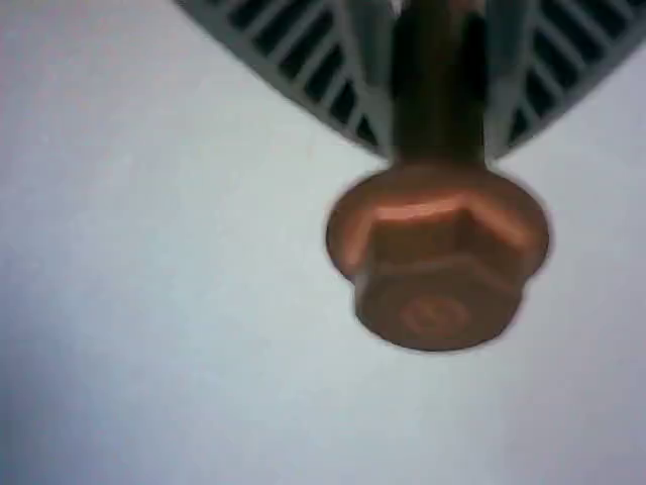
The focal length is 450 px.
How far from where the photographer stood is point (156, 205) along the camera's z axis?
8.40 inches

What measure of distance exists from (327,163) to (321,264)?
0.045m

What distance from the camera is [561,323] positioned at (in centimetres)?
19.4

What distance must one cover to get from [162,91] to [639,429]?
0.256 meters

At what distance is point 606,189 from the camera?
7.33 inches

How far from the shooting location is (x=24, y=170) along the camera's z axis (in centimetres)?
22.0

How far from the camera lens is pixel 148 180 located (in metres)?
0.213

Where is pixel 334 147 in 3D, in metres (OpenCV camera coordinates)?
(0.005, -0.042, 0.199)

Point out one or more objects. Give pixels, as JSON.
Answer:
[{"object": "copper bolt", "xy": [439, 258]}]

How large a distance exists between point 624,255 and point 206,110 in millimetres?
188

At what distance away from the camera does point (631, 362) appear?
0.192 metres

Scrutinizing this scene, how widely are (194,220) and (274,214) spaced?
0.125ft

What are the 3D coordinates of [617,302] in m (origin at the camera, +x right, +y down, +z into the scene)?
(0.122, 0.025, 0.190)

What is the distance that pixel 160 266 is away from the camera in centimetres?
21.7

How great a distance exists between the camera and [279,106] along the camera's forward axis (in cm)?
20.1
